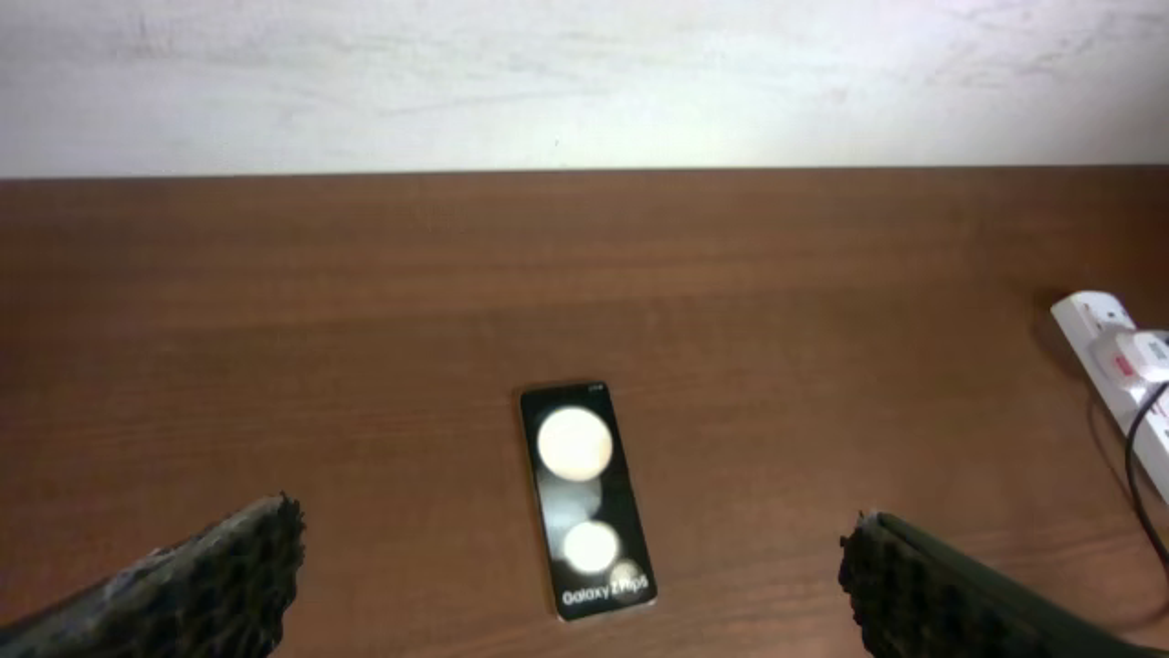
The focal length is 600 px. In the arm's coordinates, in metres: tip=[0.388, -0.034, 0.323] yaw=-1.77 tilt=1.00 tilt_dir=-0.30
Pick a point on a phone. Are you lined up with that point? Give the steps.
Phone: at (594, 538)
Where the gripper would land, going straight down: (502, 641)
Gap right in the picture ≈ 0.058 m
Gap up in the picture ≈ 0.066 m
Picture right, in the arm's axes = (cos(yaw), sin(yaw)) = (cos(-1.77), sin(-1.77)) = (-0.198, -0.980)
Picture up, in the arm's axes = (-sin(yaw), cos(yaw)) = (0.980, -0.198)
Move = gap right · picture right + gap up · picture up = 0.058 · (-0.198, -0.980) + 0.066 · (0.980, -0.198) = (0.053, -0.070) m
Target = tip + move = (0.388, -0.034) + (0.053, -0.070) = (0.441, -0.104) m
Distance to move = √(0.053² + (-0.070)²) = 0.088 m
Lined up (within 0.02 m)? 0.088 ≥ 0.02, so no
